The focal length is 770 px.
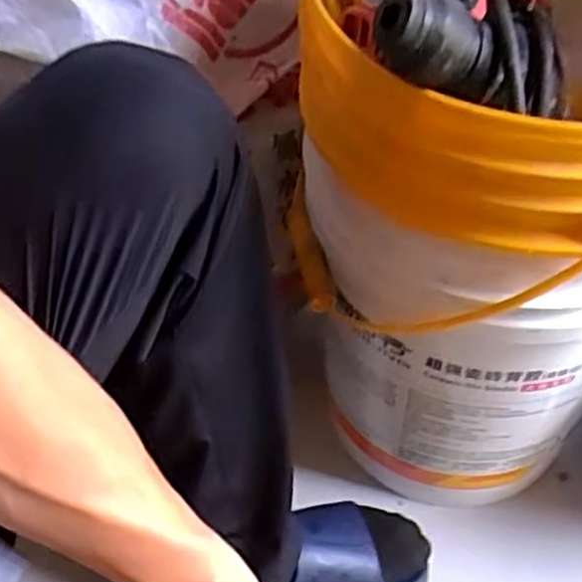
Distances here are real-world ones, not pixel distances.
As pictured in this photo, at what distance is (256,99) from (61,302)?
0.324 m

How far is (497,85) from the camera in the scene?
0.429 metres

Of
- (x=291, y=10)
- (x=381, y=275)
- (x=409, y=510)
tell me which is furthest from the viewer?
(x=409, y=510)

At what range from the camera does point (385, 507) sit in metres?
0.737

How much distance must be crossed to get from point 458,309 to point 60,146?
0.264 metres

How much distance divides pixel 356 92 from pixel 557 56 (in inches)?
4.25

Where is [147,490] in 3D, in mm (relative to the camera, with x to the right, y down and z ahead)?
(-73, 103, 385)

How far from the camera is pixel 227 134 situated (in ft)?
1.387

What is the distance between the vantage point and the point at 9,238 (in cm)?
39.2

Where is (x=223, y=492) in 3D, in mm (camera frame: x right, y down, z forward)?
(-49, 147, 543)

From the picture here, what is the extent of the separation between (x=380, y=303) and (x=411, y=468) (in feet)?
0.842

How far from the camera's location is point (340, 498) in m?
0.729

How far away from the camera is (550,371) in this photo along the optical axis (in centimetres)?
56.6

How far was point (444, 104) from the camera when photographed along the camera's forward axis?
41.7cm

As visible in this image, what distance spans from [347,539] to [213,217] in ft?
1.202

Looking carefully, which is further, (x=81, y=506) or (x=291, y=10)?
(x=291, y=10)

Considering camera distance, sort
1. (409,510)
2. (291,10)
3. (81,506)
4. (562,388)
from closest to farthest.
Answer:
(81,506) → (562,388) → (291,10) → (409,510)

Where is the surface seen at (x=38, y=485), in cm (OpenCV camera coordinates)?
(-11.5, 8.9, 34.4)

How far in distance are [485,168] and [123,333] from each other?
21.7 cm

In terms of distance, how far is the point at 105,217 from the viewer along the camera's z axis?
0.387 m

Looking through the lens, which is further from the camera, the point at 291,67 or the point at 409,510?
the point at 409,510

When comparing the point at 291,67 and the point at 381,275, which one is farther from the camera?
the point at 291,67

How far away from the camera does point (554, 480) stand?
780 millimetres
